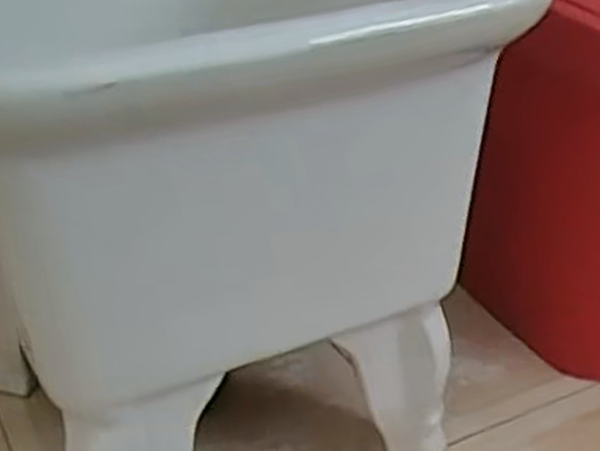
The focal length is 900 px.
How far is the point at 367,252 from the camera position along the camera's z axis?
1.951 feet

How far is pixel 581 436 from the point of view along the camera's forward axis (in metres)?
0.74

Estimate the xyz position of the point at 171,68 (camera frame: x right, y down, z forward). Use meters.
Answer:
(-0.057, -0.070, 0.412)

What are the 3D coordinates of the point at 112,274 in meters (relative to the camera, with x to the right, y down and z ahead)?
(-0.104, 0.028, 0.510)

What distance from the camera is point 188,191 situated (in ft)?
1.64

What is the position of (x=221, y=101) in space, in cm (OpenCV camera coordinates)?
(-3.8, -6.0, 44.8)

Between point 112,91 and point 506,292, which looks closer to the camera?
point 112,91

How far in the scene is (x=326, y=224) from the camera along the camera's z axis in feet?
1.85

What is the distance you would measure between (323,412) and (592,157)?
32.6 centimetres

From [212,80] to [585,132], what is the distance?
1.038ft

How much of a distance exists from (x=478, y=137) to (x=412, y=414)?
0.740ft

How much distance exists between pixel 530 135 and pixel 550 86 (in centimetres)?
3.9

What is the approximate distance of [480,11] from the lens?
0.49 m

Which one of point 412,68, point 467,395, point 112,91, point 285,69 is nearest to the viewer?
point 112,91

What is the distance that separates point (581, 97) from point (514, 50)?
0.254 feet

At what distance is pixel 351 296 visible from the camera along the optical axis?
606 mm

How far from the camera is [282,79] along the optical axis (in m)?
0.46

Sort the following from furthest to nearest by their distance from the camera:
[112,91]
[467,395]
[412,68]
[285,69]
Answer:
[467,395] > [412,68] > [285,69] > [112,91]

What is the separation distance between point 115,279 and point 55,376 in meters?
0.07

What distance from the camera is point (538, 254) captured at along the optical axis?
2.306ft

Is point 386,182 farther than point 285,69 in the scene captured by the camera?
Yes

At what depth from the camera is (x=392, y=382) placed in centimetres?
66.4

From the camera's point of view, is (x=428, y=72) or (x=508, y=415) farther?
(x=508, y=415)
